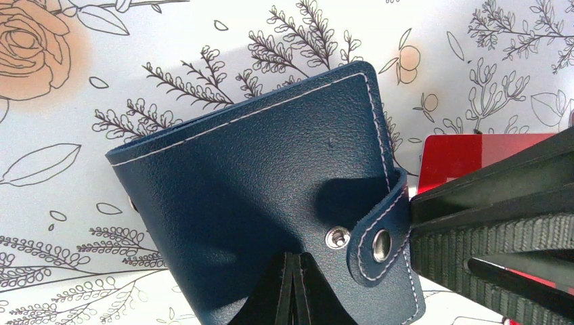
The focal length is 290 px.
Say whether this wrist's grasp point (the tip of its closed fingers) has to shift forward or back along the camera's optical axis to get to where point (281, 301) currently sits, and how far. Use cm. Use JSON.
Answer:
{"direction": "back", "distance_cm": 3.0}

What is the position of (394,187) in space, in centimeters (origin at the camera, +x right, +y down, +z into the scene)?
(3.6, 0.9, 9.7)

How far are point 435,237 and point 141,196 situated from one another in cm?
8.3

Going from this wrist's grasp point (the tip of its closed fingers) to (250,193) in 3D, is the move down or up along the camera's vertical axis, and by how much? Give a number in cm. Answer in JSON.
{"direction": "up", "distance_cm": 2.5}

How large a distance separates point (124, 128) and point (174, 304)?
2.47 inches

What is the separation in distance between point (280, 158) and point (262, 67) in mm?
31

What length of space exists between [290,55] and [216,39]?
0.02 m

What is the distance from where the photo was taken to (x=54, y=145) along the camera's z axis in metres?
0.08

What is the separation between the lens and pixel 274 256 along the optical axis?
0.09m

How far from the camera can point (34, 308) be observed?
0.09m

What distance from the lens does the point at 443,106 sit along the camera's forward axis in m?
0.12

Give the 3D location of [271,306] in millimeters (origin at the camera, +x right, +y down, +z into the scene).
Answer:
(-3, 30, 60)

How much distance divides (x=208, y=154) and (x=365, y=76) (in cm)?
5.0

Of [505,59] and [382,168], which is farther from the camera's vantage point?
[505,59]

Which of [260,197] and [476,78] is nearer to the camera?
[260,197]

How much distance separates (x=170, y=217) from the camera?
0.08m

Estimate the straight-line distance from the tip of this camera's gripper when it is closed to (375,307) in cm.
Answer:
4.0

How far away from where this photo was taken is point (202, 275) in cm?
8.7

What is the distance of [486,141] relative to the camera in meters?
0.13

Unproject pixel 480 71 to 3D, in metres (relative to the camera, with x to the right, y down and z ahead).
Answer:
(0.079, -0.037, 0.119)

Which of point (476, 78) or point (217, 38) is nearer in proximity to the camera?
point (217, 38)

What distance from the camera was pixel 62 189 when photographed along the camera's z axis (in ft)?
0.27

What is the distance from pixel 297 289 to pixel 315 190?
0.098 ft

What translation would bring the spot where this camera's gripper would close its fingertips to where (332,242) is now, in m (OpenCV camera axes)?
(0.013, -0.008, 0.002)

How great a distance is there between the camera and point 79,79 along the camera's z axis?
0.08 metres
